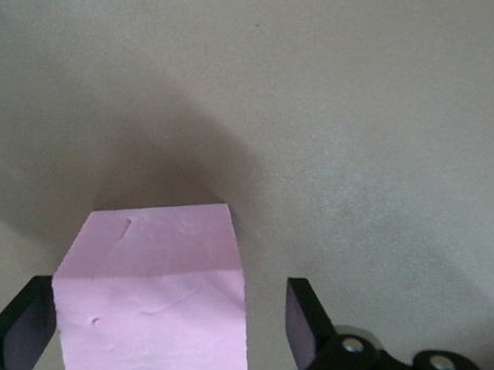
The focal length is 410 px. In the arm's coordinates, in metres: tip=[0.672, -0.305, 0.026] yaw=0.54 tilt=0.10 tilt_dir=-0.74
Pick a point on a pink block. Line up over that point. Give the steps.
Pink block: at (151, 314)
Where the gripper would land: (170, 302)
Offset right in the image ≈ -0.004 m
Offset up in the image ≈ 0.014 m, ignoring height (the point only appears below the landing spot because of the viewpoint)
Image right, in the arm's axes = (cos(yaw), sin(yaw)) = (cos(0.54), sin(0.54)) = (0.858, 0.514)
Image up, in the arm's axes = (-sin(yaw), cos(yaw)) = (-0.514, 0.858)
Move = offset right * image right + offset up * image up = -0.004 * (0.858, 0.514) + 0.014 * (-0.514, 0.858) = (-0.011, 0.010) m
Target = tip + move = (0.672, -0.305) + (-0.011, 0.010) = (0.661, -0.295) m
Length of the move = sqrt((-0.011)^2 + 0.010^2) = 0.015 m
Lined up already (within 0.02 m)? 0.015 < 0.02, so yes
